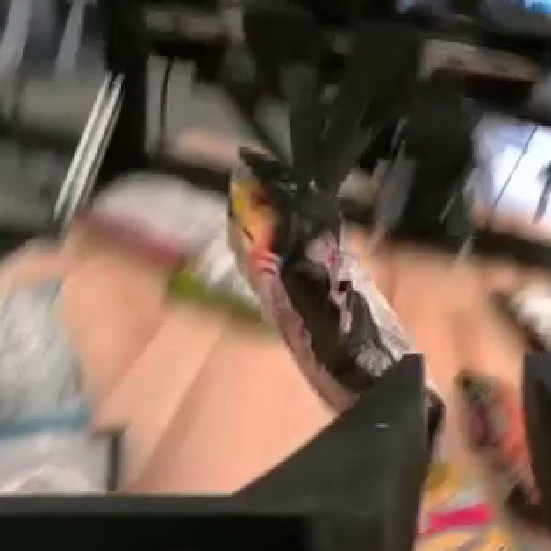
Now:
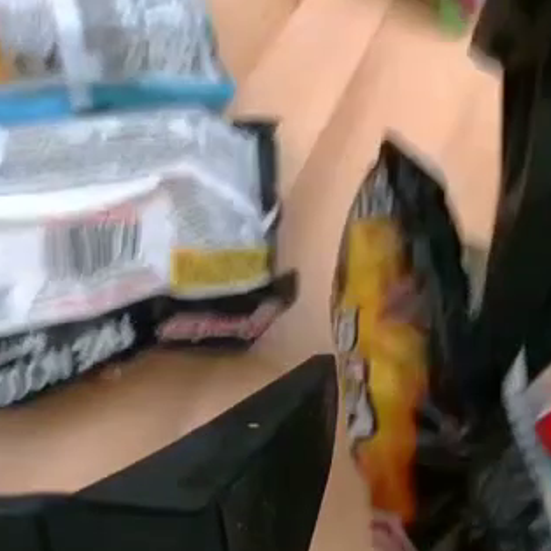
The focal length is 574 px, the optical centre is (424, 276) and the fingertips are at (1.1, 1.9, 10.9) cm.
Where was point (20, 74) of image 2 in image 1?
out of view
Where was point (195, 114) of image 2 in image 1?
[56, 437]
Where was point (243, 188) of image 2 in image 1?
[90, 481]
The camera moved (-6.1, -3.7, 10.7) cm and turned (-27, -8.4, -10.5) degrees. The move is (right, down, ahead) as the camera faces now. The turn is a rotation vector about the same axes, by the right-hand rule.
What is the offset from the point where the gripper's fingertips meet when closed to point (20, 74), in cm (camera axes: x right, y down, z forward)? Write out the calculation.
In image 1: out of view, so can't triangulate
Depth ≈ 22.7 cm
Right of the camera ≈ -16.2 cm
Down from the camera ≈ -8.1 cm
From the fingertips = (right, down, depth) − fingertips = (-16.2, -8.1, 22.7) − (1.1, 1.9, 10.9) = (-17.3, -10.0, 11.8) cm
Between the fingers? no
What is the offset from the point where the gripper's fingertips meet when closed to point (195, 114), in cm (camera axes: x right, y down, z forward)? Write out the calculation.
In image 1: (56, 437)
Lens distortion: small, but the point shifts too little to triangulate reliably
Depth ≈ 23.2 cm
Right of the camera = (x − centre x) × depth ÷ focal length = (195 − 424) × 23.2 ÷ 574 = -9.3 cm
Down from the camera = (y − centre y) × depth ÷ focal length = (114 − 276) × 23.2 ÷ 574 = -6.5 cm
From the fingertips = (right, down, depth) − fingertips = (-9.3, -6.5, 23.2) − (1.1, 1.9, 10.9) = (-10.4, -8.4, 12.3) cm
Between the fingers? no
